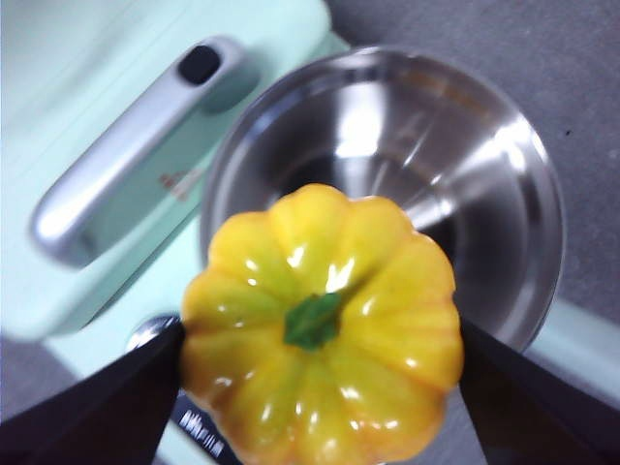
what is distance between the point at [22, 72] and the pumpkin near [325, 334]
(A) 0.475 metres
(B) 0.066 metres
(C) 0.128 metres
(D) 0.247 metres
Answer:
D
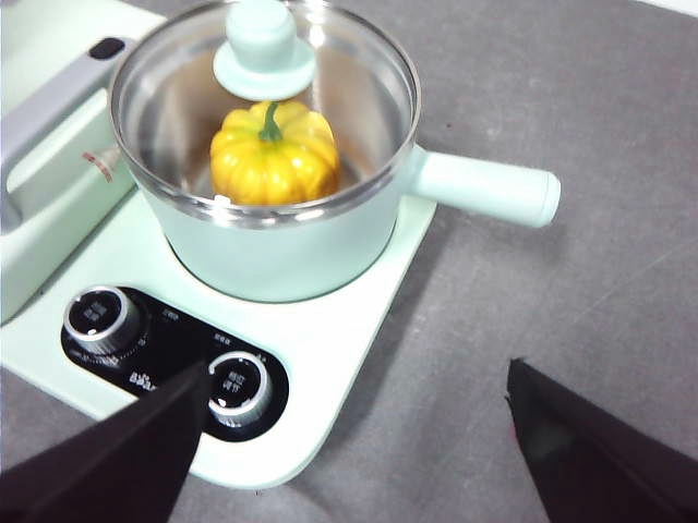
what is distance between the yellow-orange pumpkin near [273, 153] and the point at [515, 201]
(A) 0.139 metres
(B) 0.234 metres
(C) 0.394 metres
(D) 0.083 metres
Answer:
A
